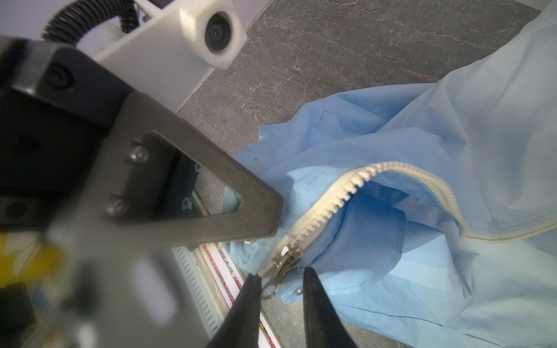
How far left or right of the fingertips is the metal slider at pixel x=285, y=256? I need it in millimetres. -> Right 3 mm
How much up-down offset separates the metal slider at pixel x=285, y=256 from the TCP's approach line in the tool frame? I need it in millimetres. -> Up 19 mm
